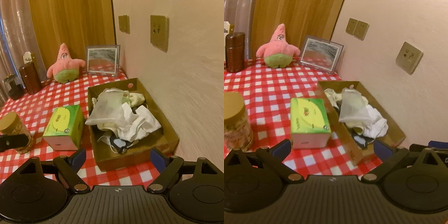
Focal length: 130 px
<question>Please estimate how far the brown cardboard box at 168,136 lies from pixel 121,149. Report lengths in cm.</question>
<answer>13.9 cm</answer>
<question>Tell me how far into the scene the red-and-white checked cloth at 37,107 sits, measured from the camera. Report lengths in cm.</question>
<answer>59.1 cm</answer>
<question>From the camera, how far is the dark brown cylindrical canister at 29,79 in cm?</question>
<answer>64.9 cm</answer>
<question>distance from camera to the brown cardboard box at 168,136 in cm?</question>
<answer>33.6 cm</answer>
<question>Quick one: depth of the pale pink wall at 204,86 in cm?</question>
<answer>16.9 cm</answer>
